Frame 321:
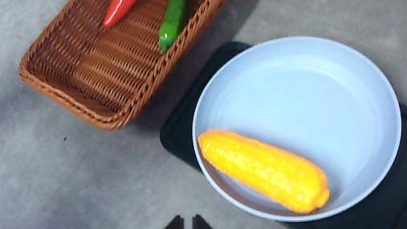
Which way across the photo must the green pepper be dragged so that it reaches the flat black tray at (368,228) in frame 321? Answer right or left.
Right
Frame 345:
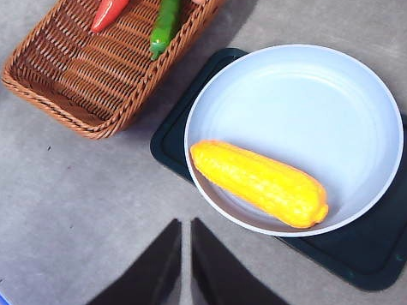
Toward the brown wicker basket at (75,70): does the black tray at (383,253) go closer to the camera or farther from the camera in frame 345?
Farther
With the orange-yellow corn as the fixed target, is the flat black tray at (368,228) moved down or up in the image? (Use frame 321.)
Up
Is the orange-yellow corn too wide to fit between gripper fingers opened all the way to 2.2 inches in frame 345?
No
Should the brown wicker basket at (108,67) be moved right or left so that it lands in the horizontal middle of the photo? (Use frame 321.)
Right
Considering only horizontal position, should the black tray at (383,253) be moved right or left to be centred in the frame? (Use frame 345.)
Left
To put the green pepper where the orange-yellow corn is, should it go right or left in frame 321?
Right
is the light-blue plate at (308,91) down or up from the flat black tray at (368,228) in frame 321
Up
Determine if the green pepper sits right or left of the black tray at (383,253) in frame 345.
Left
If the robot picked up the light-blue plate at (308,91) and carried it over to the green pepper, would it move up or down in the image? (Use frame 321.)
Up
